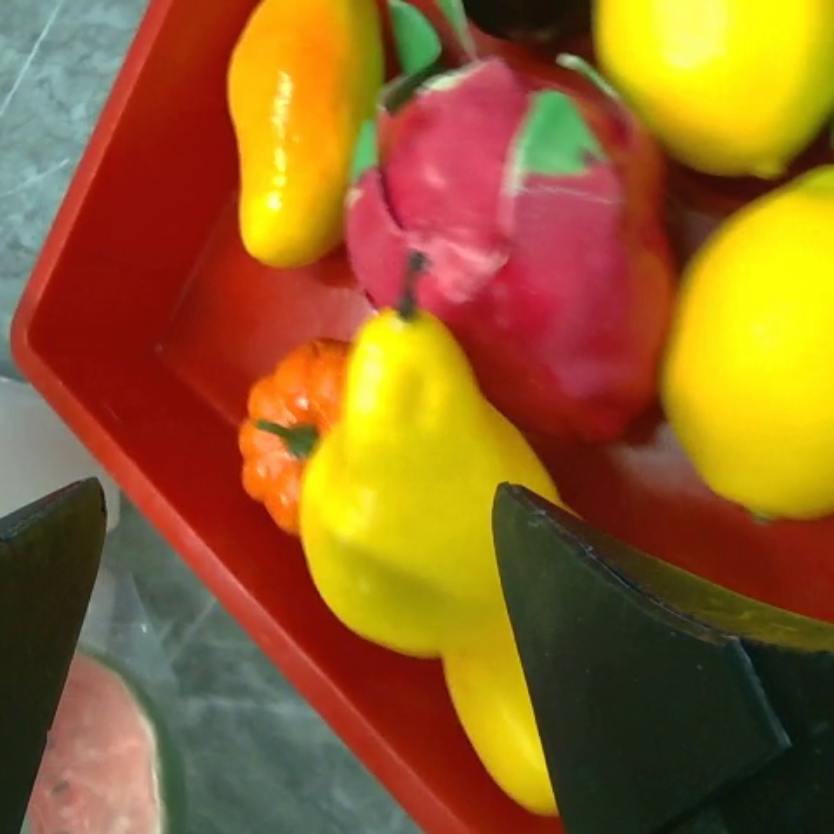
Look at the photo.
Q: How far forward until the jaws are level with the small pumpkin at (280, 442), in inches? A rough figure will do. Answer in a sentence.
A: The small pumpkin at (280, 442) is 3 inches ahead.
Q: Is the gap between the fingertips and the tray at (99, 296) smaller than 6 inches?
A: No
Q: Estimate the camera's range to the pear at (410, 487). In inches, please. A rough figure will do. Tell me briefly.
A: 7 inches or so.
Q: In this wrist-cam shot, is the pear at (410, 487) on the left or the right side of the fingers? Tell me briefly.
A: Easy: right.
